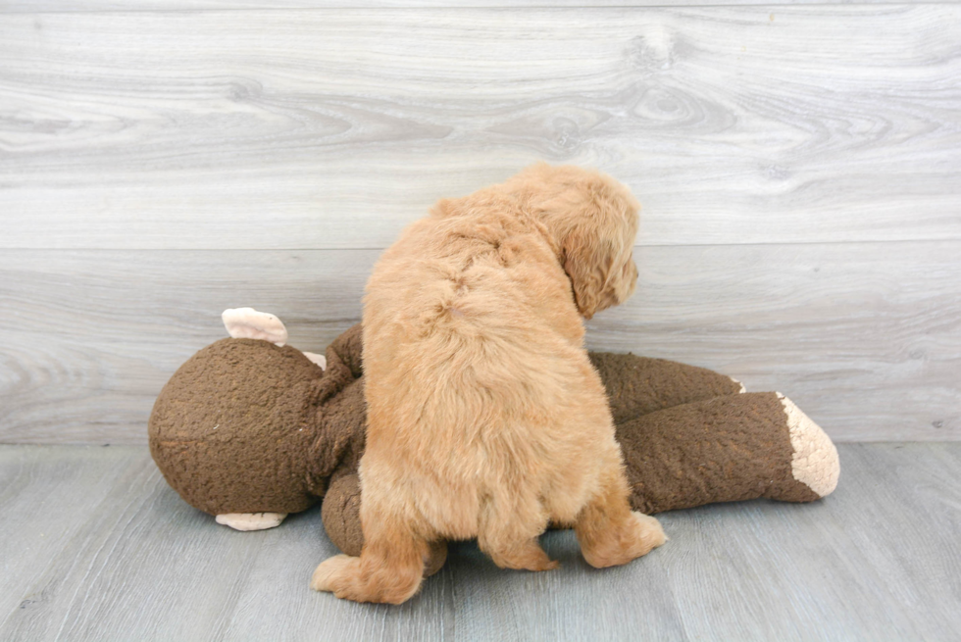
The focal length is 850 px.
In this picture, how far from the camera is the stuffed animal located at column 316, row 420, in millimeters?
Estimated at 690mm.
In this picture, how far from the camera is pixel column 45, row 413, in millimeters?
Estimated at 844mm.
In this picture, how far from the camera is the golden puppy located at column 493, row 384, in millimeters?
Estimated at 558mm.
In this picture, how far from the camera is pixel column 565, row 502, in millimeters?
Estimated at 585mm.
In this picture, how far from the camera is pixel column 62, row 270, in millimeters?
Estimated at 792mm.
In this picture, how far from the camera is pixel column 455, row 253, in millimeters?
Estimated at 603mm.
